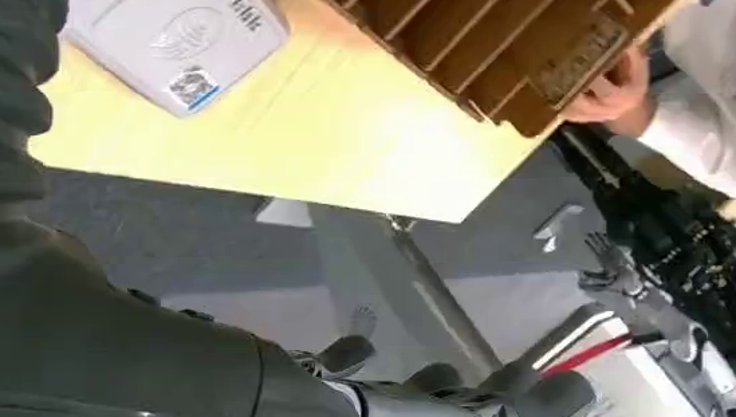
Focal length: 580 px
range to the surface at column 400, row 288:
1.663 metres
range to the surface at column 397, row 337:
1.547 metres
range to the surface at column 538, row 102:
0.350 metres
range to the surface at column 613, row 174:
2.243 metres
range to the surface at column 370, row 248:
1.703 metres
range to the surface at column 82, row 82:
0.343 metres
